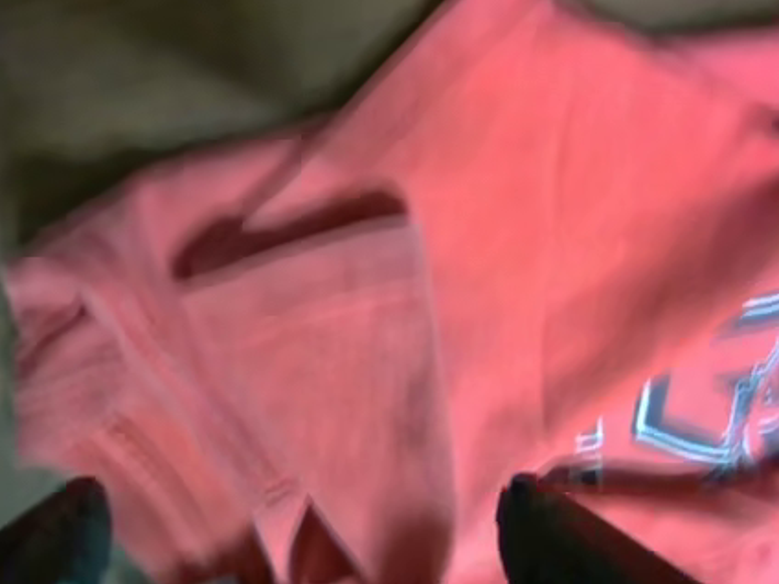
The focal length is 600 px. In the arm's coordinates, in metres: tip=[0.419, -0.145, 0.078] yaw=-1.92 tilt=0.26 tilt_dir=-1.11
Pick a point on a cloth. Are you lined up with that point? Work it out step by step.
Cloth: pixel (340, 322)
Going straight down, the gripper lands at: (254, 343)
Gap right in the picture ≈ 0.025 m
Gap up in the picture ≈ 0.006 m
Picture right, in the arm's axes = (cos(yaw), sin(yaw)) = (cos(-1.92), sin(-1.92)) = (-0.342, -0.940)
Picture up, in the arm's axes = (-sin(yaw), cos(yaw)) = (0.940, -0.342)
Move = gap right * picture right + gap up * picture up = 0.025 * (-0.342, -0.940) + 0.006 * (0.940, -0.342) = (-0.003, -0.026) m
New position = tip + move = (0.419, -0.145) + (-0.003, -0.026) = (0.416, -0.171) m
Distance to move = sqrt((-0.003)^2 + (-0.026)^2) = 0.026 m
Lined up (within 0.02 m)? 0.026 >= 0.02, so no
